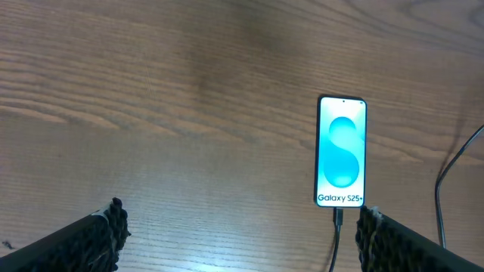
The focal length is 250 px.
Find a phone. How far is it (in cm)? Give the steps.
Position in the image: (340, 168)
Opposite edges: (339, 206), (341, 96)
Size in pixels = √((341 - 339)² + (206 - 96)²) = 110 px
Physical size ≈ 15.7 cm
Depth = focal length · physical size / size in pixels = 250 · 15.7 / 110 = 35.7 cm
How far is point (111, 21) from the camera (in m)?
0.31
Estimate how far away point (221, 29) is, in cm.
33.8
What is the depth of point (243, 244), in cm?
32.7
